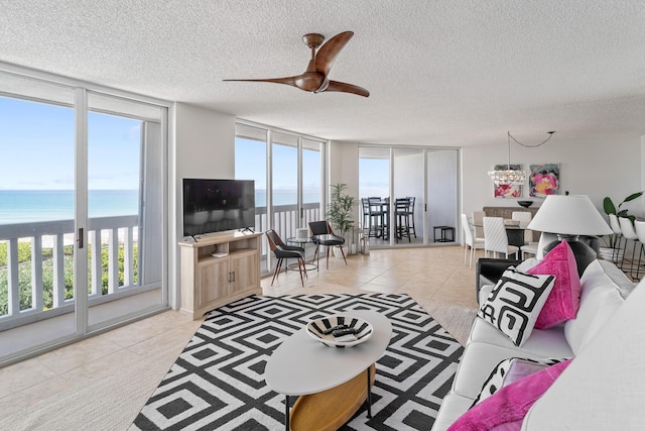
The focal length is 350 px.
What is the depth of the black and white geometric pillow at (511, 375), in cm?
122.2
